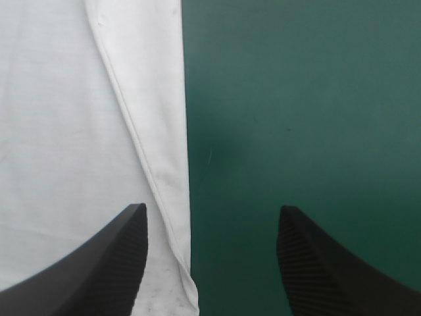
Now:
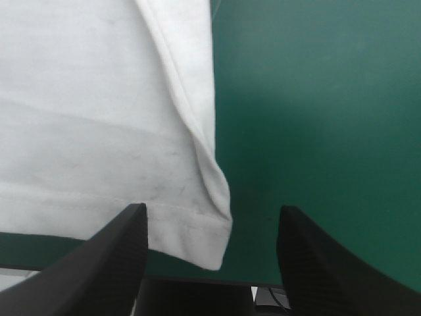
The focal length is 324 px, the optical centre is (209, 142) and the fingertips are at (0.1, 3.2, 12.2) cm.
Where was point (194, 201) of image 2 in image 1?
[177, 299]
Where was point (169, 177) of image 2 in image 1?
[164, 283]
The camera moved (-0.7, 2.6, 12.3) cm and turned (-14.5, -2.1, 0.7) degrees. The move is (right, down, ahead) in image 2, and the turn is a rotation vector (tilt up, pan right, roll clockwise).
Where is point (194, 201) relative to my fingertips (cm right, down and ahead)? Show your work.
In image 1: (177, 299)
Lens distortion: small
Without the rotation = (177, 299) rotated by (14.5, 2.1, -0.7) degrees = (192, 207)
Disparity in y = 207 - 201 = 6 px, too small to triangulate
Estimated depth ≈ 13.7 cm
Right of the camera = (x - centre x) * depth / focal length = (194 - 209) * 13.7 / 324 = -0.6 cm
Down from the camera = (y - centre y) * depth / focal length = (201 - 142) * 13.7 / 324 = 2.5 cm
From the fingertips = (right, down, depth) - fingertips = (-0.6, 2.5, 13.7) - (0.1, 3.2, 12.2) = (-0.7, -0.7, 1.5) cm
Would the fingertips close on that exact spot? no
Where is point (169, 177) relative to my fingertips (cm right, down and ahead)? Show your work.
In image 1: (164, 283)
Lens distortion: small
Without the rotation = (164, 283) rotated by (14.5, 2.1, -0.7) degrees = (180, 193)
Disparity in y = 193 - 177 = 16 px
Pixels from centre = 193 - 142 = 51 px
Depth = (focal length * move down - pixels from centre * move ahead) / disparity = (324 * 2.6 - 51 * 12.3) / 16 = (842.4 - 627.3) / 16 = 215.1 / 16 = 13.4 cm
Right of the camera = (x - centre x) * depth / focal length = (169 - 209) * 13.4 / 324 = -1.7 cm
Down from the camera = (y - centre y) * depth / focal length = (177 - 142) * 13.4 / 324 = 1.4 cm
From the fingertips = (right, down, depth) - fingertips = (-1.7, 1.4, 13.4) - (0.1, 3.2, 12.2) = (-1.8, -1.8, 1.2) cm
Would the fingertips close on that exact spot? no
